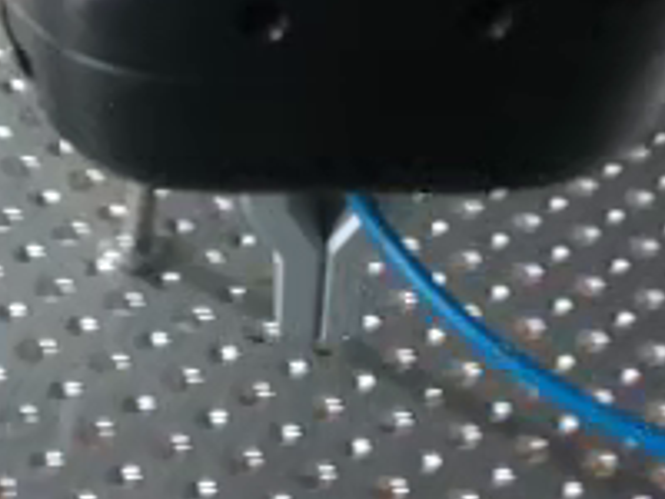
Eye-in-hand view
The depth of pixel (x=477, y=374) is 0.297 m.
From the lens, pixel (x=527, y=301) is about 0.317 m away.
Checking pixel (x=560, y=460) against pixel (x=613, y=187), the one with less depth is pixel (x=560, y=460).
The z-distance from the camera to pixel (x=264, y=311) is 0.291 m.
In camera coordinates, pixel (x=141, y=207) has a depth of 0.272 m.
